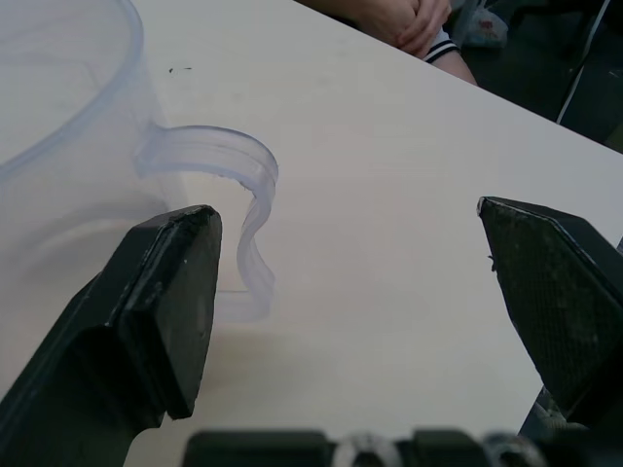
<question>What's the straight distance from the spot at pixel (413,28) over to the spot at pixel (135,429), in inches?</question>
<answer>24.8in</answer>
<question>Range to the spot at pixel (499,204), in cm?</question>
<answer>8.9cm</answer>
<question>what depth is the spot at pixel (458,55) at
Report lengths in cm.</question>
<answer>60.8cm</answer>
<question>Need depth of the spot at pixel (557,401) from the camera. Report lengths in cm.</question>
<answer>6.8cm</answer>
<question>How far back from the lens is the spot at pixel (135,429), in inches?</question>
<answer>2.6in</answer>
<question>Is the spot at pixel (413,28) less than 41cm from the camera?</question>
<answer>nope</answer>
